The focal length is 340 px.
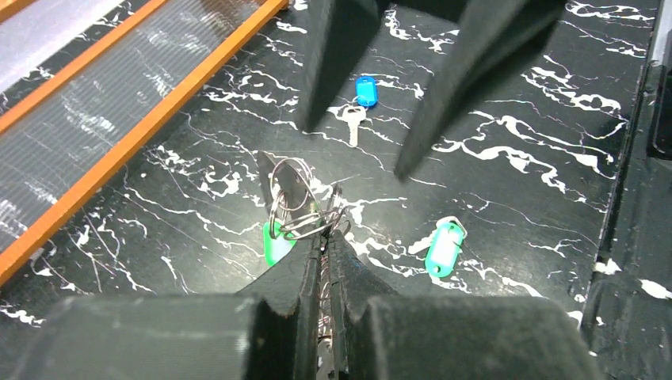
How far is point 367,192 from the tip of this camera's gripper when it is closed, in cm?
18.0

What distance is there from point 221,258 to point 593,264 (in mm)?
310

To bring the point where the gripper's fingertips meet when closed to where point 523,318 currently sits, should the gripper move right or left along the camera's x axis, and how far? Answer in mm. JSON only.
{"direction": "right", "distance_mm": 21}

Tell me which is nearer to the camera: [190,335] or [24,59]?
[190,335]

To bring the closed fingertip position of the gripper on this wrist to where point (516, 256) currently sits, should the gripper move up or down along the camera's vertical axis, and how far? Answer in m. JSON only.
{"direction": "down", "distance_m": 0.035}

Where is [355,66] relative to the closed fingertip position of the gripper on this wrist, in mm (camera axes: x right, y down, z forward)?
(14, -74, 2)

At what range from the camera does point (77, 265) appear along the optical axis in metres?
0.317

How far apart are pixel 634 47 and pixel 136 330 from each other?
1.750 ft

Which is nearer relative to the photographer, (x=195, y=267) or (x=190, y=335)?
(x=190, y=335)

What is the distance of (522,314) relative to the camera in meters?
0.032

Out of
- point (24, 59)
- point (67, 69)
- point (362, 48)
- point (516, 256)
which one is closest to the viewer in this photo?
point (362, 48)

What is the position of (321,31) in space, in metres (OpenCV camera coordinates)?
(-0.003, -0.058, 0.121)

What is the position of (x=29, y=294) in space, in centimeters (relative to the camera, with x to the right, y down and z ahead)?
(-27.2, 9.2, 30.7)

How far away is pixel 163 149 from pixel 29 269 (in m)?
0.167

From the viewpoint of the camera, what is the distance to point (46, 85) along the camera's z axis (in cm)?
42.1

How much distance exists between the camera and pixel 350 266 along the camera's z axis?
97mm

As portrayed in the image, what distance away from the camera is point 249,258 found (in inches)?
11.95

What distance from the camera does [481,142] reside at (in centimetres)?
33.9

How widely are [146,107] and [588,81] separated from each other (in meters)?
0.502

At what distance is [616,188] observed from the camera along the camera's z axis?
0.997ft

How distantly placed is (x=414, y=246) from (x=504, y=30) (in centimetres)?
21.7

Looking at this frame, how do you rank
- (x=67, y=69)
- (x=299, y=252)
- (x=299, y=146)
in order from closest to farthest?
(x=299, y=252), (x=299, y=146), (x=67, y=69)

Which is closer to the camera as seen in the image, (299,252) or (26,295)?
(299,252)

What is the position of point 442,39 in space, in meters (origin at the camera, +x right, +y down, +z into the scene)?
(0.139, -0.189, 0.419)

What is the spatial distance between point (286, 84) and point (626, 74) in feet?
1.225

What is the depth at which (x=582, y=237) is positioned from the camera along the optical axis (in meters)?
0.282

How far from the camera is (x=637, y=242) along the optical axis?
278 millimetres
